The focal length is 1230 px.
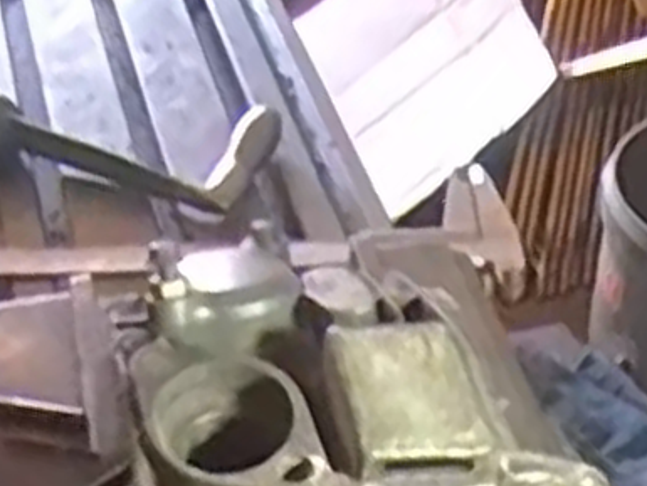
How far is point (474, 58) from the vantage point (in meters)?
1.94

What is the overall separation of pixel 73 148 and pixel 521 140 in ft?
3.87

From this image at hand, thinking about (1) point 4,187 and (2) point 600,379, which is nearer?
(1) point 4,187

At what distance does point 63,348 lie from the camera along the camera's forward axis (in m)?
0.45

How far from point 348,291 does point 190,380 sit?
0.06 meters

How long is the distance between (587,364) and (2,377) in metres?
0.50

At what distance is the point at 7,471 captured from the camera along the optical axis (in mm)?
381

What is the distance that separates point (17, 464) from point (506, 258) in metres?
0.37

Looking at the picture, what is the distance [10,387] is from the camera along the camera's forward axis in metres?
0.45

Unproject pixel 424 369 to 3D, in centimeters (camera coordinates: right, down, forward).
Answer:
(2.5, 3.2, 30.9)

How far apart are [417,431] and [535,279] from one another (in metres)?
1.60

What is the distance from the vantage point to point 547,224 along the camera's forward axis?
1.86m

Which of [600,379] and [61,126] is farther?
[600,379]

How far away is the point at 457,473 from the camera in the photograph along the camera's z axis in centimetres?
30.1

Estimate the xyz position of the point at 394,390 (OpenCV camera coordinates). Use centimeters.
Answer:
(1.7, 3.6, 30.2)

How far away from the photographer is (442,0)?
77.20 inches

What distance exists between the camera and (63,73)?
0.79 meters

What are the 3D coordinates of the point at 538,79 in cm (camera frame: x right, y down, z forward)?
(31.9, -24.3, 189.2)

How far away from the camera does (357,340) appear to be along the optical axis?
30.9cm

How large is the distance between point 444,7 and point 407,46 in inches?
3.36
